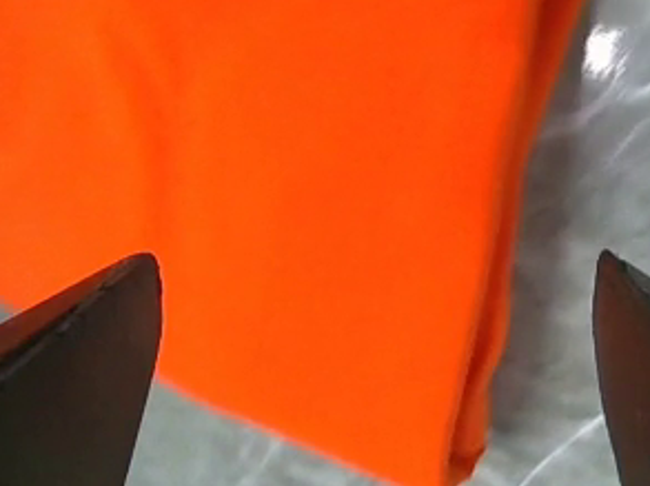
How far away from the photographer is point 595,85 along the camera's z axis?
0.211 m

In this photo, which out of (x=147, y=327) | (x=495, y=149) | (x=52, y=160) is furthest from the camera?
(x=52, y=160)

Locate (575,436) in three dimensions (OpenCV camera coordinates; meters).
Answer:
(0.078, 0.060, 0.270)

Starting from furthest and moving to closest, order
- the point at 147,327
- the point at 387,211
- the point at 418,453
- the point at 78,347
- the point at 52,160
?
the point at 52,160, the point at 418,453, the point at 387,211, the point at 147,327, the point at 78,347

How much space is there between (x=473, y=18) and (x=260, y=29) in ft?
0.194

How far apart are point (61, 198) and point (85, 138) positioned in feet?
0.088

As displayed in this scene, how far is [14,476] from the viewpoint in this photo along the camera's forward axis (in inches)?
3.97

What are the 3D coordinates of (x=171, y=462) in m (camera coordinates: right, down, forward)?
(-0.067, 0.096, 0.401)

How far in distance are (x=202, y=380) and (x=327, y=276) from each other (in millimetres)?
62

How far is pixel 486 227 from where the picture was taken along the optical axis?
206mm

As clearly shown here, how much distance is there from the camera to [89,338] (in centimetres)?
12.2

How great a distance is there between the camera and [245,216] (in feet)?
0.803

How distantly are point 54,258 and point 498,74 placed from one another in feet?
0.580

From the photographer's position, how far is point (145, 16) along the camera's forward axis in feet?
0.773

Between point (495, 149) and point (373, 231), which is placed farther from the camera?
point (373, 231)

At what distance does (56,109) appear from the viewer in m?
0.273

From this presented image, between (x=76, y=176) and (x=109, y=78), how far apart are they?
4.0 cm

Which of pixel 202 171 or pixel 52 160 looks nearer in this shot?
pixel 202 171

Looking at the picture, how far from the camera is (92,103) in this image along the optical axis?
263 mm

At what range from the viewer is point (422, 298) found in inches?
8.81

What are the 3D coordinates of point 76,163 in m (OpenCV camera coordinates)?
(-0.077, -0.025, 0.278)

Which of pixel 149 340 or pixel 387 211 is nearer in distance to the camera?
pixel 149 340
